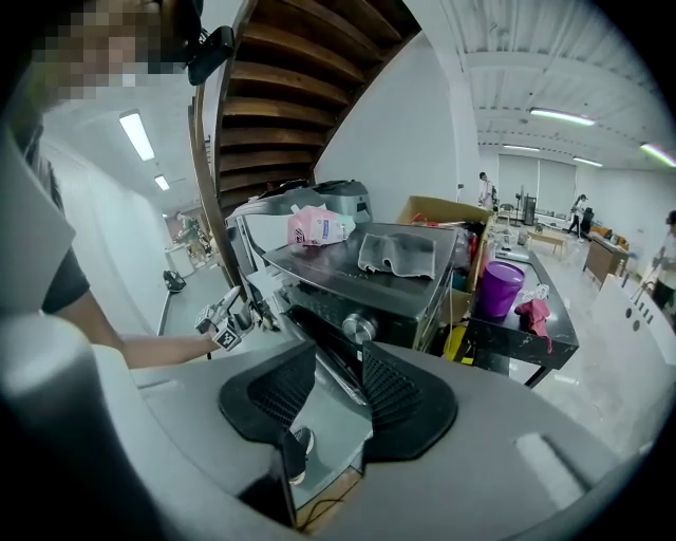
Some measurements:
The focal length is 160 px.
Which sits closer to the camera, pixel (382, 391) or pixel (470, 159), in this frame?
pixel (382, 391)

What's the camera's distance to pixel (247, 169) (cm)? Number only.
139.6

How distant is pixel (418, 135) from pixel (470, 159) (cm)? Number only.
69.9

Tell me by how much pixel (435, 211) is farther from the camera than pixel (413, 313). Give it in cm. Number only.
70.7

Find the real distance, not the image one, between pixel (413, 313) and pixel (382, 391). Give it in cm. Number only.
16.4

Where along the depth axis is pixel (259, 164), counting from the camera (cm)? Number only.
135.4

